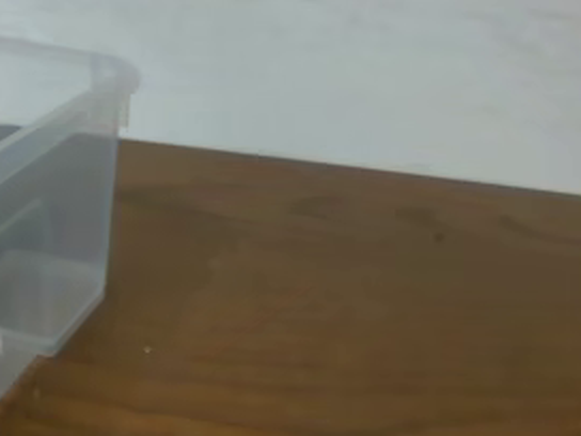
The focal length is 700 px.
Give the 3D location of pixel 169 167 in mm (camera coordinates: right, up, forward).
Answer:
(-100, 41, 588)

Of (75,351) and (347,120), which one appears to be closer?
(75,351)

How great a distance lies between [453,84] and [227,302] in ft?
0.957

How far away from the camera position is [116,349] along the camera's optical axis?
377 mm

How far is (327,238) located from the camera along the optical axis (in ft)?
1.666

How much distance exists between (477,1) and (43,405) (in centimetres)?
43.7

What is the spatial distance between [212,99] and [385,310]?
27.3 cm

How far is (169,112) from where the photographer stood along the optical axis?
62.1cm

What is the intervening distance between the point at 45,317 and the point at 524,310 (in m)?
0.291

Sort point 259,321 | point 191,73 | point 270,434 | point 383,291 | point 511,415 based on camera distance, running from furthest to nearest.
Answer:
1. point 191,73
2. point 383,291
3. point 259,321
4. point 511,415
5. point 270,434

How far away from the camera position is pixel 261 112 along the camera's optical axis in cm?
61.4

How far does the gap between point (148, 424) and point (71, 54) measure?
200 mm

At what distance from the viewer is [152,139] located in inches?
24.94

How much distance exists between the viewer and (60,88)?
1.280ft

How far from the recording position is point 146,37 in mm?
593

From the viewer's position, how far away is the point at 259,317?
0.415m

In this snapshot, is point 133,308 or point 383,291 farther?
point 383,291

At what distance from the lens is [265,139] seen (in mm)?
625

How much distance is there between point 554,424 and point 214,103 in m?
0.390

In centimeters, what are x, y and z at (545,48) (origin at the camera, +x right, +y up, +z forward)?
(21.1, 14.0, 56.9)

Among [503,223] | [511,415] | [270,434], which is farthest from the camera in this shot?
[503,223]

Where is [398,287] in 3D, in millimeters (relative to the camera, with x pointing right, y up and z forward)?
(72, -47, 457)

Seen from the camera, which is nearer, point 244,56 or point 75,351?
point 75,351
